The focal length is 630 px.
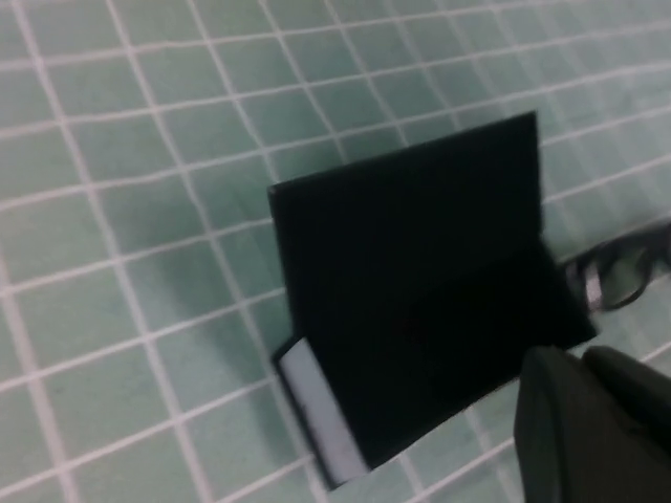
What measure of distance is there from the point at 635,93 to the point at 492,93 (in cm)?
14.7

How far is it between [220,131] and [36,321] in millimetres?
142

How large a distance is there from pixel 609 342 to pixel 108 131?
31.5 cm

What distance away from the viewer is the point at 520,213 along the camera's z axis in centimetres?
34.0

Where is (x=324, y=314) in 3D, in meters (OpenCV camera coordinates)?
(-0.003, 0.024, 0.279)

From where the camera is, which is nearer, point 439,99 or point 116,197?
point 116,197

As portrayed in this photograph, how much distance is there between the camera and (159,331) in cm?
29.0

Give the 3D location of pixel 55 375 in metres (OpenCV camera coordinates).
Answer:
(-0.115, 0.048, 0.265)

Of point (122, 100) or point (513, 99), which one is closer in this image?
point (122, 100)

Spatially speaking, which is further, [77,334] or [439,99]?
[439,99]

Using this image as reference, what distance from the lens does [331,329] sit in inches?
11.08

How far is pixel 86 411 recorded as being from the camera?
10.38 inches

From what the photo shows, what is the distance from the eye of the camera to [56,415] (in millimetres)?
259

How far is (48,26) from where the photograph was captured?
13.50 inches

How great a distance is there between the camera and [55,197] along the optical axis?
0.986 feet

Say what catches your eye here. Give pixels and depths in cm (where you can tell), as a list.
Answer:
- glasses [618,278]
- case [419,303]: 30.5 cm

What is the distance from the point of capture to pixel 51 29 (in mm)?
342

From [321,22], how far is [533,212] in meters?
0.190
